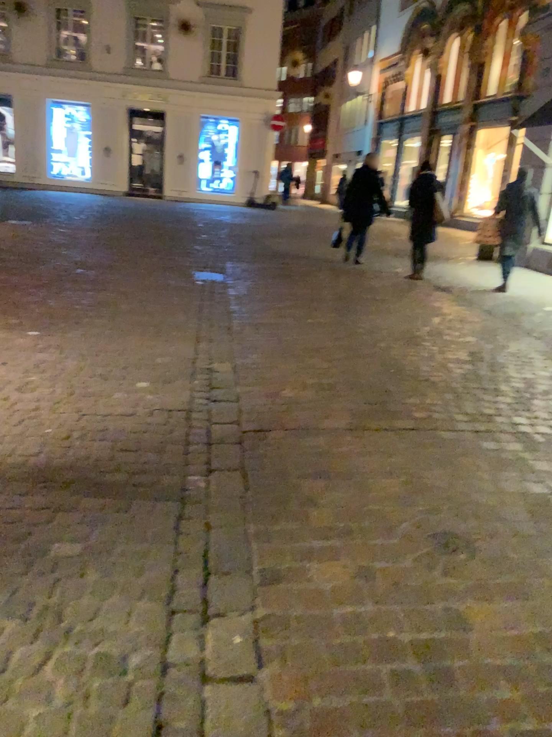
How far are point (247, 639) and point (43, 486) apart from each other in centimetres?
110

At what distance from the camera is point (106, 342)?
4.26 meters

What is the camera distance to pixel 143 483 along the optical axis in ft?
8.26

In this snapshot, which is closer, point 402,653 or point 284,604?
point 402,653

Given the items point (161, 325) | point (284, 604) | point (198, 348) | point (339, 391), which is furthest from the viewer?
point (161, 325)

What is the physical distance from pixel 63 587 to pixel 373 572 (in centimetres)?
100

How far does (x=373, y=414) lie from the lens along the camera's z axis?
3.42 meters

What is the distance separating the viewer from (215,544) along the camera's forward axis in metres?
2.17

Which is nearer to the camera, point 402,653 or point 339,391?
point 402,653

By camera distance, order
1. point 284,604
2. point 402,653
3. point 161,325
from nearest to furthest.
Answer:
1. point 402,653
2. point 284,604
3. point 161,325

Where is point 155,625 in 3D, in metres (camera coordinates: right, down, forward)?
(-0.35, 0.76, 1.76)

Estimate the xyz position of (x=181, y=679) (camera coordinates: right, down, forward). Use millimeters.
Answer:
(-244, 830, 1592)

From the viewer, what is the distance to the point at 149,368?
3863 millimetres

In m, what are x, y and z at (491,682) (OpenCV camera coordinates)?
(0.58, 0.87, 1.65)

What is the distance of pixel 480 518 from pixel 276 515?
83 cm

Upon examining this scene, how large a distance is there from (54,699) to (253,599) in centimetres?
64

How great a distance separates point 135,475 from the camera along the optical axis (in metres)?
2.57

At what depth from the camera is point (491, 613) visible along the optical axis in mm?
1918

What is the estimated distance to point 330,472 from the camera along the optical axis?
2.73 metres

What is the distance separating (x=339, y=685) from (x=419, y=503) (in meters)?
1.05

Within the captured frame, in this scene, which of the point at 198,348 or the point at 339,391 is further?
the point at 198,348

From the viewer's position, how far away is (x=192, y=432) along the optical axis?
3.05 m

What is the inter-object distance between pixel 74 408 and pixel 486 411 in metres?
2.36
